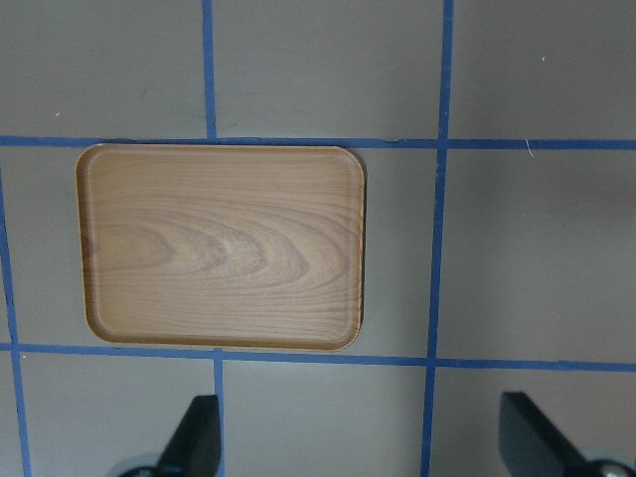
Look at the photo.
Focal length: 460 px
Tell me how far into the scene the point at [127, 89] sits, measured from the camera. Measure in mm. 478 mm
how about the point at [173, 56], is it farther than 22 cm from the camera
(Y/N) Y
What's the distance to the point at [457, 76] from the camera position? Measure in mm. 460 mm
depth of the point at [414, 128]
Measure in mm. 471 mm
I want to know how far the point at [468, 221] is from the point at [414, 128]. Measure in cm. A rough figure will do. 11 cm
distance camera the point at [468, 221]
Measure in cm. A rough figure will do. 48 cm
